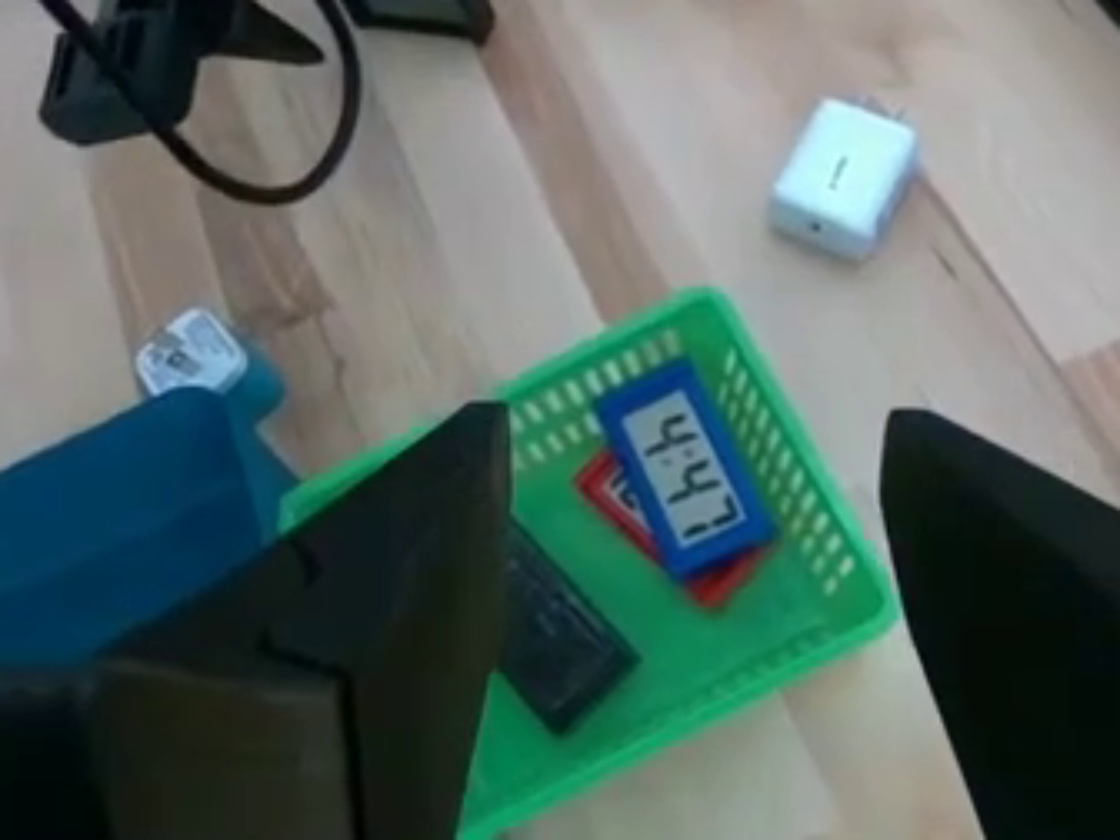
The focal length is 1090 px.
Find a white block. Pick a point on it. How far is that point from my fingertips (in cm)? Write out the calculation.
Where the fingertips would meet: pixel (705, 453), depth ≈ 10.9 cm
White block: pixel (848, 175), depth ≈ 37.7 cm
Forward = object depth − fingertip depth = 37.7 − 10.9 = 26.8 cm
Right of the fingertips ≈ 7.5 cm
Down from the fingertips ≈ -5.1 cm
Distance = √(forward² + right² + down²) = √(26.8² + 7.5² + (-5.1)²) = 28.3 cm
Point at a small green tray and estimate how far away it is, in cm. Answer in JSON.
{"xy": [815, 535], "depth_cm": 32.7}
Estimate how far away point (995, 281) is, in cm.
38.2
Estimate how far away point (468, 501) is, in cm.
8.4
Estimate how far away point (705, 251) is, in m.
0.41
